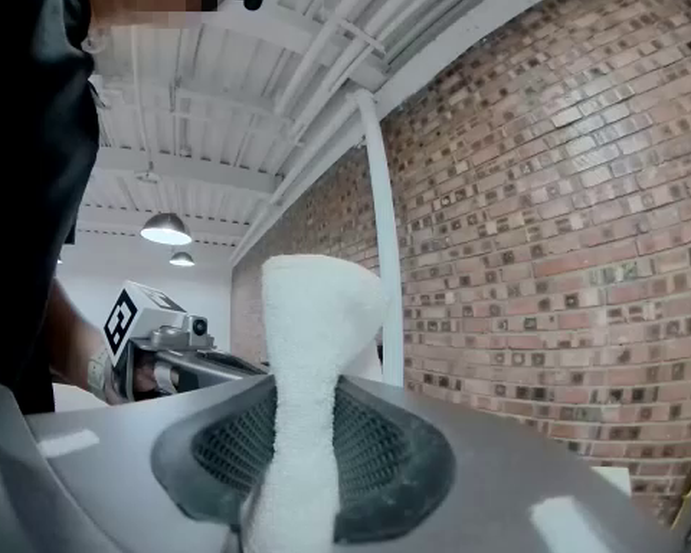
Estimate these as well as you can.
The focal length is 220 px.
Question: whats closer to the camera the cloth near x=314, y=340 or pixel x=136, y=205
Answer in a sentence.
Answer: Between the cloth near x=314, y=340 and pixel x=136, y=205, the one closer to the camera is the cloth near x=314, y=340.

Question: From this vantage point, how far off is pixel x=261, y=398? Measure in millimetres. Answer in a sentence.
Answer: From the viewpoint of this photo, pixel x=261, y=398 is 81 mm away.

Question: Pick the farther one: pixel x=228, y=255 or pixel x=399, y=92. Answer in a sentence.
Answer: Of the pair pixel x=228, y=255 and pixel x=399, y=92, the one farther out is pixel x=228, y=255.

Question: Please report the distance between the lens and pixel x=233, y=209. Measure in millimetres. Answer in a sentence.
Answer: Pixel x=233, y=209 lies at roughly 3435 mm from the camera.

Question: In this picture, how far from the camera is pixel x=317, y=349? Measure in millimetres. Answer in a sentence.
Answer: Pixel x=317, y=349 has a depth from the camera of 99 mm.

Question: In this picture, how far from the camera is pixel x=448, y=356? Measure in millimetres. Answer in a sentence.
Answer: By my estimate, pixel x=448, y=356 is 911 mm from the camera.

